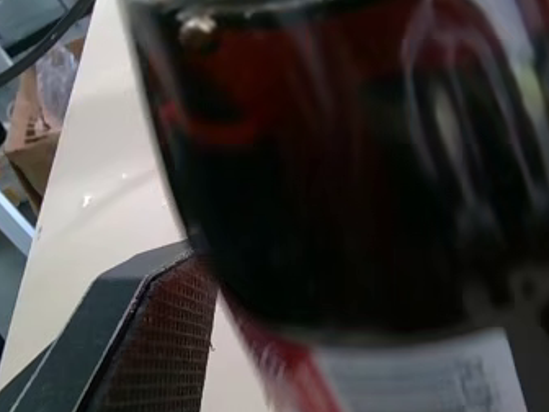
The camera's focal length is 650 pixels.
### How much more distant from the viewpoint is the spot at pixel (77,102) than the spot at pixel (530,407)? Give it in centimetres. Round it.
32

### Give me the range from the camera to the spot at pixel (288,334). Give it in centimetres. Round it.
7

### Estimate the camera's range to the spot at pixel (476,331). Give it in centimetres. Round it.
6

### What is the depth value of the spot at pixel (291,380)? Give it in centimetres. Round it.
7

